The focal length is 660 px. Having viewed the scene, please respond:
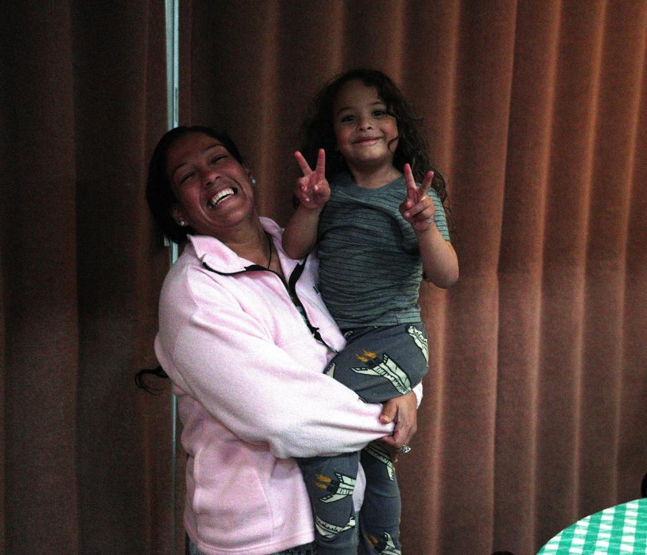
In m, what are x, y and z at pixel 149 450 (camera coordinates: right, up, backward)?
(-0.46, -0.46, -1.74)

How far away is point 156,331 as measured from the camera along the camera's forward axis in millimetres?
1713

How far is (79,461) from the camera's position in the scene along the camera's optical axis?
1.64 meters

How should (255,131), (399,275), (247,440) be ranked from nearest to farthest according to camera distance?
(247,440) < (399,275) < (255,131)

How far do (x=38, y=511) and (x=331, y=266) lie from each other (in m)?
0.90

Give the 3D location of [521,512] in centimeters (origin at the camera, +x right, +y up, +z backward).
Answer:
(70, -83, -233)

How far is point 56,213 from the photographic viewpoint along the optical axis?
1.49 metres

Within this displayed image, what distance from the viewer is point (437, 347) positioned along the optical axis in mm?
2096

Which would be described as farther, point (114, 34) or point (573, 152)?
point (573, 152)

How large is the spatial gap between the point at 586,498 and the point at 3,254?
2.17 meters

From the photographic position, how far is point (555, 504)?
7.95ft

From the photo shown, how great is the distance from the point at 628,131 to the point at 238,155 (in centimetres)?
150

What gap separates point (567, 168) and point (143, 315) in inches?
58.0

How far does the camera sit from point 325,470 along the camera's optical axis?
1231 millimetres

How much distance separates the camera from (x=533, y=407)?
2293 mm

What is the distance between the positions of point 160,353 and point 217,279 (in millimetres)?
188

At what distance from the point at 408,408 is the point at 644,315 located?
153 cm

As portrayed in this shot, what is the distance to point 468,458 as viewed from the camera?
87.7 inches

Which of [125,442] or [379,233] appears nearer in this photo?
[379,233]

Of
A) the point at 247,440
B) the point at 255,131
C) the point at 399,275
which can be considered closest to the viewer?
the point at 247,440

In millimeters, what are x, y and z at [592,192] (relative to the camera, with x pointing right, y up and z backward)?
(948, 298, -2326)

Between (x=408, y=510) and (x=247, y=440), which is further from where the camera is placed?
(x=408, y=510)

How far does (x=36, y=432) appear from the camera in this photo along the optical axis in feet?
5.04
